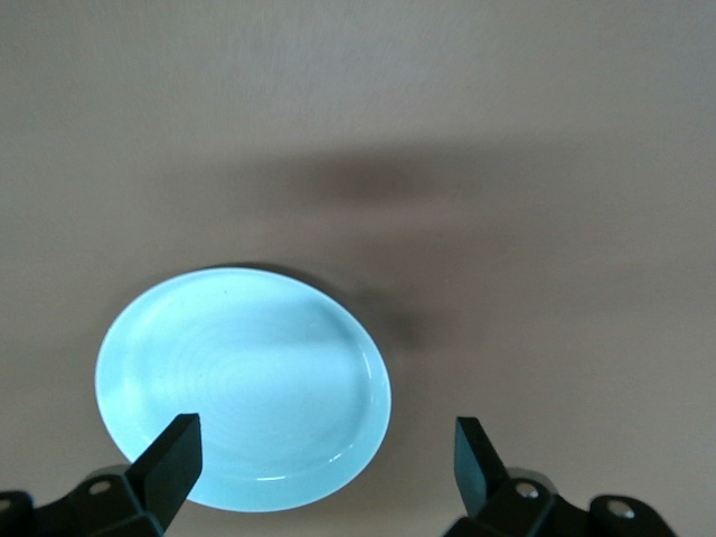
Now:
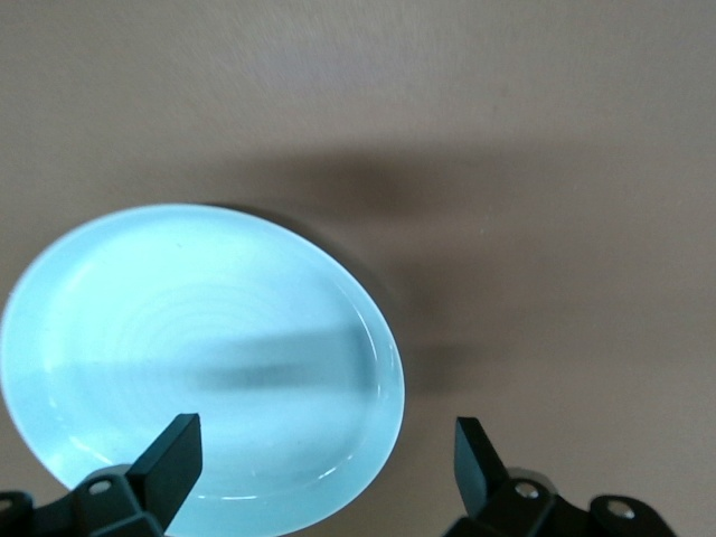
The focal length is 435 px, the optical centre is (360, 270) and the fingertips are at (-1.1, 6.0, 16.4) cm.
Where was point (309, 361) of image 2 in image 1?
[318, 373]
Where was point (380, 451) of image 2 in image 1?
[374, 442]
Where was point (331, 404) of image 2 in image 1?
[335, 405]
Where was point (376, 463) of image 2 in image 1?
[371, 450]
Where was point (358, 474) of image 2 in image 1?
[358, 459]
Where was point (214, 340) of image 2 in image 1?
[246, 359]
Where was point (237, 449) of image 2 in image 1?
[264, 441]
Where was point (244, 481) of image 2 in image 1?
[271, 466]
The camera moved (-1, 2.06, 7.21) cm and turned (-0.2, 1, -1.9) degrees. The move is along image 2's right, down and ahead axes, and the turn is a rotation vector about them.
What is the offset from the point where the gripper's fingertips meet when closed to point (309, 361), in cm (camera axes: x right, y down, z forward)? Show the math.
In image 1: (318, 373)
Lens distortion: small
With the camera's turn undone = (318, 373) rotated by (0.2, -1, 1.9) degrees = (307, 370)
Disparity in y = 370 − 361 = 9 px, too small to triangulate
Depth by eye ≈ 21.3 cm
Right of the camera = (x − centre x) × depth / focal length = (309 − 360) × 21.3 / 435 = -2.5 cm
Down from the camera = (y − centre y) × depth / focal length = (361 − 270) × 21.3 / 435 = 4.5 cm
From the fingertips = (right, down, depth) − fingertips = (-2.5, 4.5, 21.3) − (-1.1, 6.0, 16.4) = (-1.4, -1.5, 4.9) cm
Between the fingers? no
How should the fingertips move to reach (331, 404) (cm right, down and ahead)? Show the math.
In image 1: (335, 405)
Lens distortion: small
With the camera's turn undone = (335, 405) rotated by (0.2, -1, 1.9) degrees = (323, 402)
Disparity in x = 323 − 331 = -8 px, too small to triangulate
Depth by eye ≈ 22.1 cm
Right of the camera = (x − centre x) × depth / focal length = (331 − 360) × 22.1 / 435 = -1.5 cm
Down from the camera = (y − centre y) × depth / focal length = (404 − 270) × 22.1 / 435 = 6.8 cm
From the fingertips = (right, down, depth) − fingertips = (-1.5, 6.8, 22.1) − (-1.1, 6.0, 16.4) = (-0.4, 0.8, 5.7) cm
Between the fingers? no
